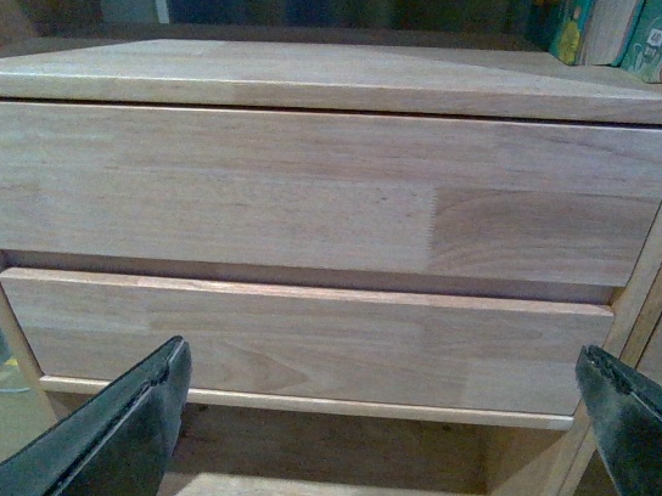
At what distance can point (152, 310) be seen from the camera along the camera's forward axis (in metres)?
0.451

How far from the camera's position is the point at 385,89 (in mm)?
331

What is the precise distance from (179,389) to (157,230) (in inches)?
13.20

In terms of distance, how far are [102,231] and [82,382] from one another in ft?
0.648

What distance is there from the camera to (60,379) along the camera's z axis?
515 millimetres

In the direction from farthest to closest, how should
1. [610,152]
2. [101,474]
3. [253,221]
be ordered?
[253,221] > [610,152] > [101,474]

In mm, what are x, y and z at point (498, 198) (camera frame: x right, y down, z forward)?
(125, -37, 361)

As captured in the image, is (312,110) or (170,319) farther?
(170,319)

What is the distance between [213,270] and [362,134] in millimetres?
184

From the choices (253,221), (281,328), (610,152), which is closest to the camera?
(610,152)

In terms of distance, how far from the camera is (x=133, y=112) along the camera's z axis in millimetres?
355

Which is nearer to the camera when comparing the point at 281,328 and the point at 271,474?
the point at 281,328

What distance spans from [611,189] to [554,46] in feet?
0.578

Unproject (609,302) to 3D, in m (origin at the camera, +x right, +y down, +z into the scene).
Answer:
(0.243, 0.047, 0.417)

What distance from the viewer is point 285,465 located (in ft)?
2.667

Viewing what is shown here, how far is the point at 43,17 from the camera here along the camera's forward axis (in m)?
0.506

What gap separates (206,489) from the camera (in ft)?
2.547

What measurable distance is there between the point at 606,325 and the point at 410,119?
0.825 ft

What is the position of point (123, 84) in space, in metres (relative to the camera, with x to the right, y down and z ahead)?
(-0.148, -0.117, 0.348)

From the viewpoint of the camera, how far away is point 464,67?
1.292ft

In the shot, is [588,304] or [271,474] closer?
[588,304]

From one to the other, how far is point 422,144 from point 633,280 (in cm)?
21.0

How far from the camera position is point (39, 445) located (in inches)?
2.68
